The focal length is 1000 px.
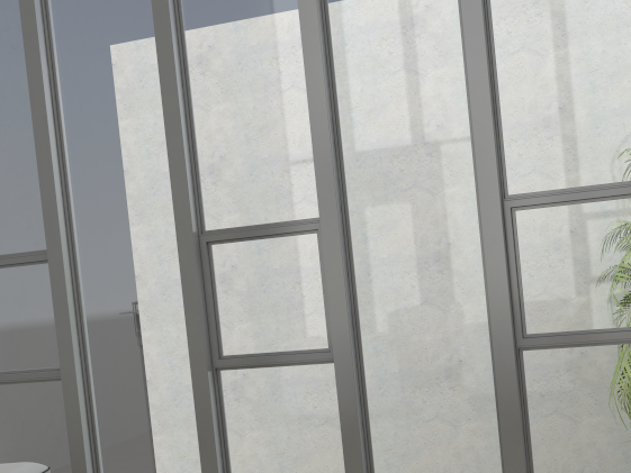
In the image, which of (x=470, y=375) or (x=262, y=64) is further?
(x=262, y=64)

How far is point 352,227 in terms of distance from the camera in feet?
19.0

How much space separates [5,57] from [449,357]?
3.44 metres

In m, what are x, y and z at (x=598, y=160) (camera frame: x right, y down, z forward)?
(1.50, -0.40, 5.36)

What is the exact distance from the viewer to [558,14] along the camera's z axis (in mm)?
5425

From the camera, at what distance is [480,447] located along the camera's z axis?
5.56 meters

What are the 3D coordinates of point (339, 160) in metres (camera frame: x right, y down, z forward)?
(0.14, -0.44, 5.79)

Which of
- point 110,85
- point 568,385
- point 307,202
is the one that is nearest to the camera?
point 568,385

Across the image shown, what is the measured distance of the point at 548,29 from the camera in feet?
17.9

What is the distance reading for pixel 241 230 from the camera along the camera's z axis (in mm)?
5967

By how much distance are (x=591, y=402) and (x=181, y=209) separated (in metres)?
2.61

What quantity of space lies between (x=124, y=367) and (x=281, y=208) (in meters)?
1.46

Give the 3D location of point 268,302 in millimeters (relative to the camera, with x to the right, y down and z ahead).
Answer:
(-283, 398, 5957)

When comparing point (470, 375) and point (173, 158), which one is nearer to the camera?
point (470, 375)

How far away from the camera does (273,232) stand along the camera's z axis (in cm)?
590

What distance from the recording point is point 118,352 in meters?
6.28

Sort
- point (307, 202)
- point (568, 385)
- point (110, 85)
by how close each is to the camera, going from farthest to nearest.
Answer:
point (110, 85), point (307, 202), point (568, 385)

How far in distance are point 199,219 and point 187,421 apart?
4.13 ft

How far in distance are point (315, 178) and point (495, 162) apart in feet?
3.34

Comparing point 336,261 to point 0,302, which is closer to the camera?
point 336,261

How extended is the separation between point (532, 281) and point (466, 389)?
0.71 metres

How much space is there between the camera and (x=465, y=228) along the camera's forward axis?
220 inches

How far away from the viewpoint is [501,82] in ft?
18.1
